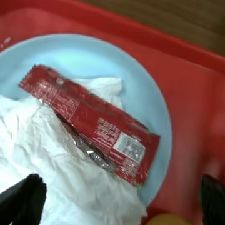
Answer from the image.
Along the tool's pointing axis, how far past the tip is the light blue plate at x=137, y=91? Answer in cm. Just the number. 12.5
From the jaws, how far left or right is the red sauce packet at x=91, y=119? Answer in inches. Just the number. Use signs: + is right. -1.1
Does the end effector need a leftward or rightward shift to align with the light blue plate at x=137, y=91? right
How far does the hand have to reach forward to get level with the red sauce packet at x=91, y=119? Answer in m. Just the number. 0.088
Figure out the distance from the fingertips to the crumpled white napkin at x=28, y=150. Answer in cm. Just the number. 10.7
